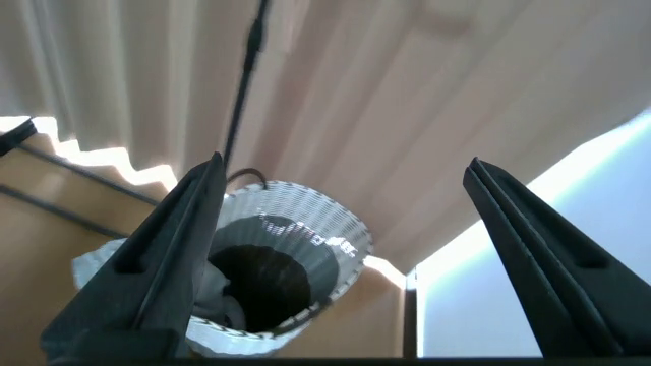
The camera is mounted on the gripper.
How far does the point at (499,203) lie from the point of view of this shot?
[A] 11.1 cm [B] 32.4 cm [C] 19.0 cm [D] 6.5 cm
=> [C]
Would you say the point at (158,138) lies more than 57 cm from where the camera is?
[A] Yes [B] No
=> [A]
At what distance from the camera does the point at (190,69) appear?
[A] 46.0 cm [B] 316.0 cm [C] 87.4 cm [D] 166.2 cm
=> [C]
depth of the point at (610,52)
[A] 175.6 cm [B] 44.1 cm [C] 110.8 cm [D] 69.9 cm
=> [D]
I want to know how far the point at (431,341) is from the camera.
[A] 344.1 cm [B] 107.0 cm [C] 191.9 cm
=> [B]
